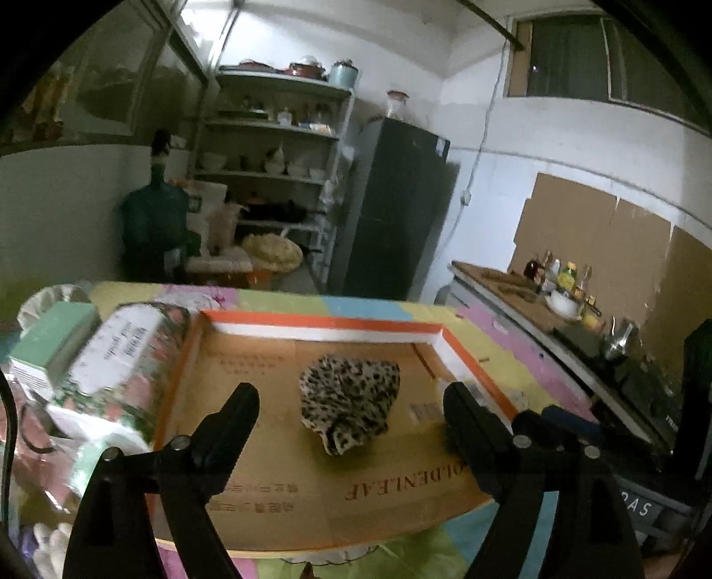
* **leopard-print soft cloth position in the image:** (349, 403)
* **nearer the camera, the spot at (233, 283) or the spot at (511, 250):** the spot at (233, 283)
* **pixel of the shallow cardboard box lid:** (321, 328)
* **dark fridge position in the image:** (396, 205)
